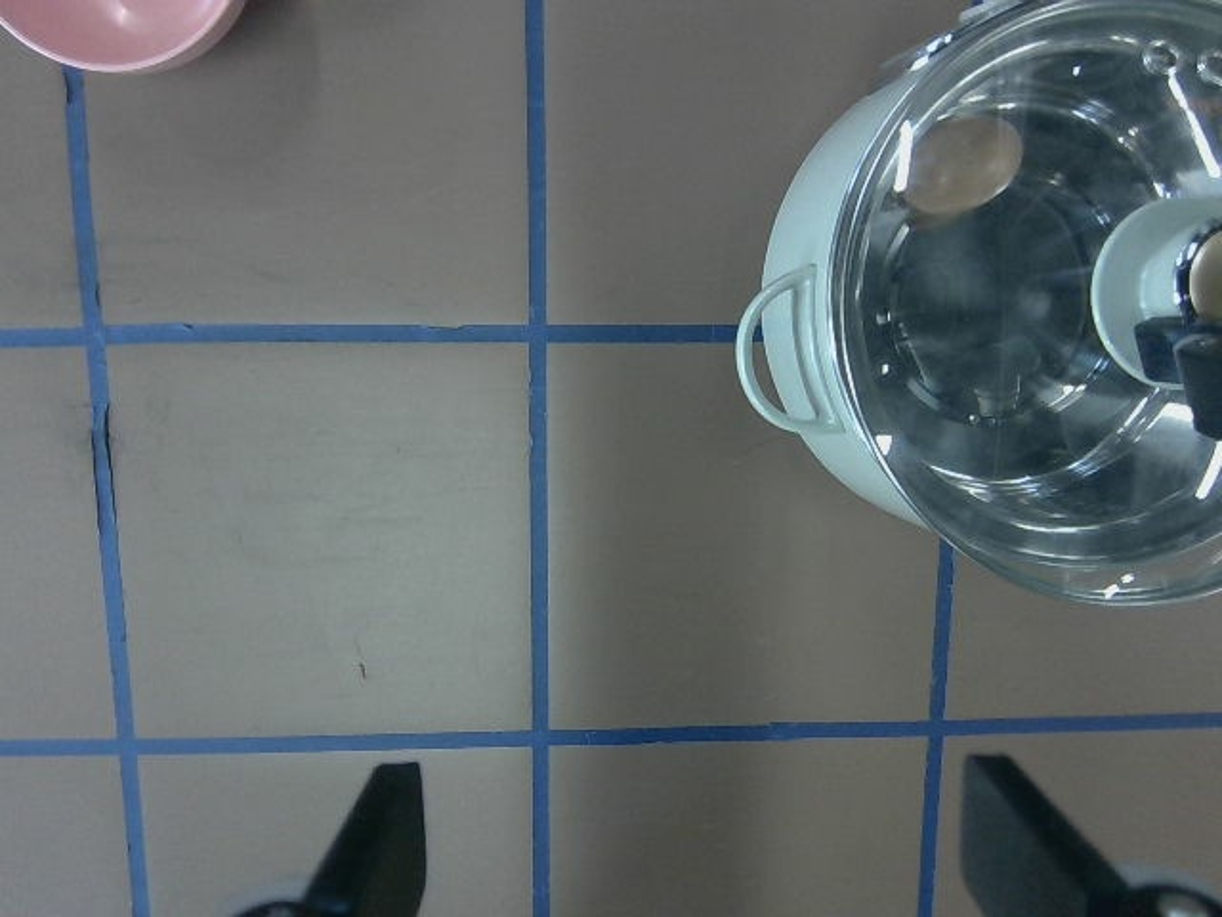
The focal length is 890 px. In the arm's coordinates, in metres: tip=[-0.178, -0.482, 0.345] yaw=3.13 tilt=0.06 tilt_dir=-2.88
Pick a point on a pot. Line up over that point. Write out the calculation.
Pot: at (986, 310)
Going straight down, the gripper lands at: (608, 503)
Gap right in the image: about 0.197 m
Gap up in the image: about 0.102 m
Image right, in the arm's axes = (cos(yaw), sin(yaw)) = (cos(3.13), sin(3.13)) = (-1.000, 0.012)
Image up, in the arm's axes = (-sin(yaw), cos(yaw)) = (-0.012, -1.000)
Move = gap right * image right + gap up * image up = 0.197 * (-1.000, 0.012) + 0.102 * (-0.012, -1.000) = (-0.198, -0.100) m
New position = tip + move = (-0.178, -0.482) + (-0.198, -0.100) = (-0.376, -0.582) m
Length of the move = sqrt((-0.198)^2 + (-0.100)^2) = 0.222 m
Lined up before moving (within 0.02 m)? 0.222 >= 0.02, so no
